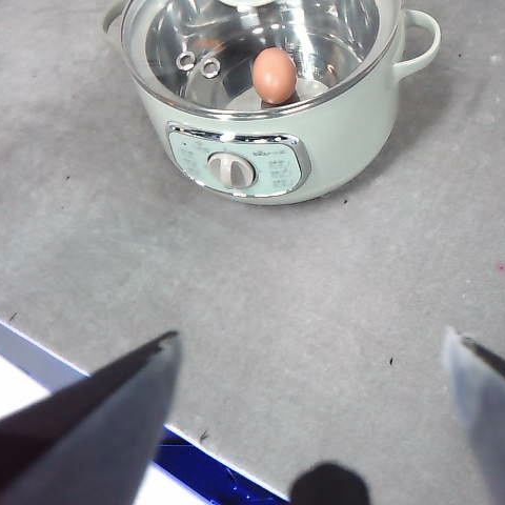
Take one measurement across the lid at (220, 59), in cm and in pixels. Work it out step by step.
Real size ~ 20.5 cm
Edges: (127, 59), (378, 59)
Size in pixels = 378 - 127 = 251 px
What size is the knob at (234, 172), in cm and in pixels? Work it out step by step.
Real size ~ 3.7 cm
Edges: (216, 154), (248, 186)
Size in pixels = sqrt((248 - 216)**2 + (186 - 154)**2) = 45 px
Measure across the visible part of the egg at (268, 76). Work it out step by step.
Real size ~ 4.0 cm
Edges: (253, 76), (296, 76)
Size in pixels = 296 - 253 = 43 px
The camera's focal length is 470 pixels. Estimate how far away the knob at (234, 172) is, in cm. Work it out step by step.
Depth = focal length * real size / size in pixels = 470 * 3.7 / 45 = 38.6 cm
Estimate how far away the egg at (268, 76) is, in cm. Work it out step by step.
Depth = focal length * real size / size in pixels = 470 * 4.0 / 43 = 43.7 cm
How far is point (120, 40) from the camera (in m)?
0.395
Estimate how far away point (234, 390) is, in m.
0.392
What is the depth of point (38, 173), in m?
0.516
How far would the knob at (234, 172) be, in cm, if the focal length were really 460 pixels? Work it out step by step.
Depth = focal length * real size / size in pixels = 460 * 3.7 / 45 = 37.8 cm
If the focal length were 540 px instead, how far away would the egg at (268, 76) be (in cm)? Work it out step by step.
Depth = focal length * real size / size in pixels = 540 * 4.0 / 43 = 50.2 cm
